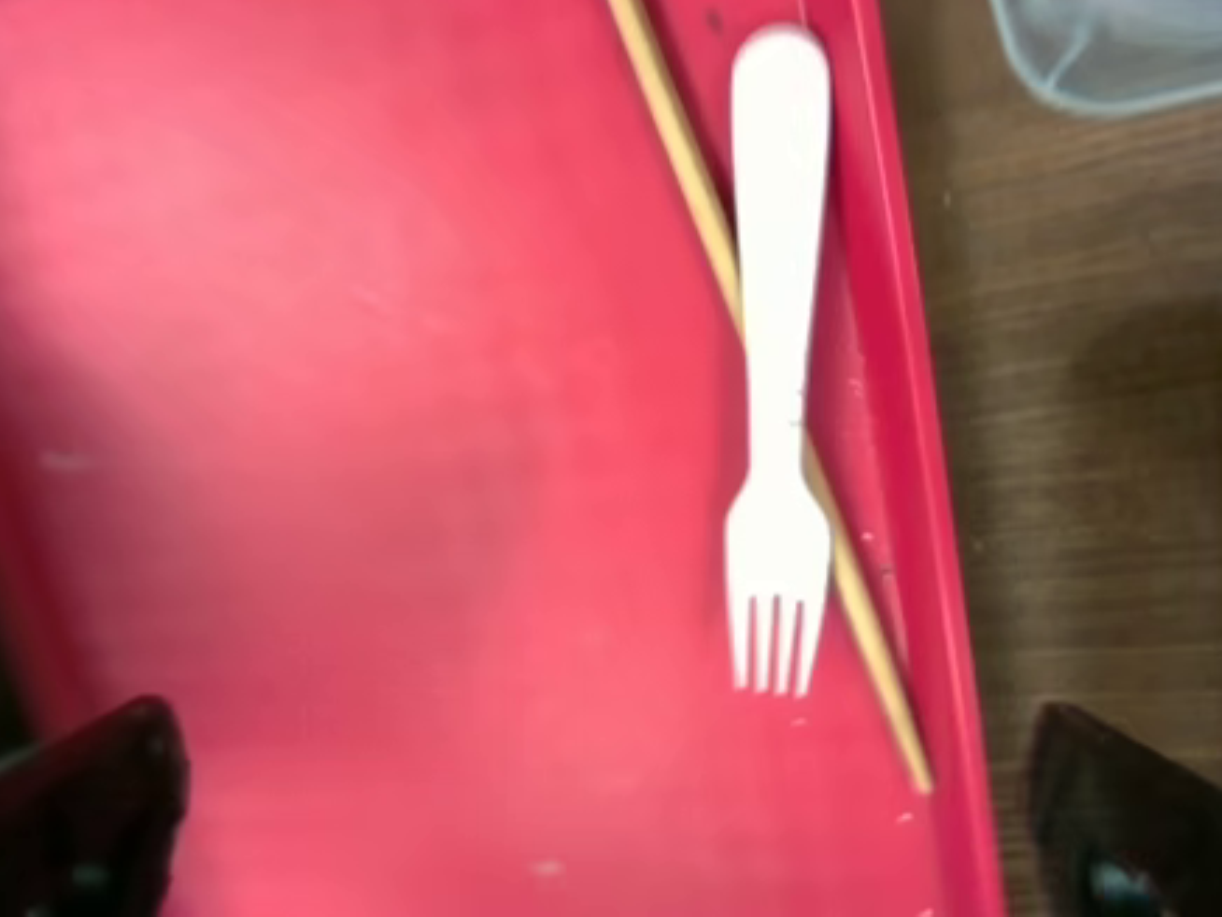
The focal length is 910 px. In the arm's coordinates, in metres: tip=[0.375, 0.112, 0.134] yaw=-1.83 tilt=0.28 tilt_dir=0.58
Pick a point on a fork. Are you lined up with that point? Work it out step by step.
Fork: at (774, 354)
Spot straight below the gripper: (724, 408)
Gap right in the picture ≈ 0.012 m
Gap up in the picture ≈ 0.017 m
Picture right, in the arm's axes = (cos(yaw), sin(yaw)) = (cos(-1.83), sin(-1.83)) = (-0.256, -0.967)
Picture up, in the arm's axes = (-sin(yaw), cos(yaw)) = (0.967, -0.256)
Move = gap right × picture right + gap up × picture up = 0.012 × (-0.256, -0.967) + 0.017 × (0.967, -0.256) = (0.013, -0.016) m
Target = tip + move = (0.375, 0.112) + (0.013, -0.016) = (0.388, 0.096) m
Distance to move = √(0.013² + (-0.016)²) = 0.021 m
Lined up (within 0.02 m)? 0.021 ≥ 0.02, so no
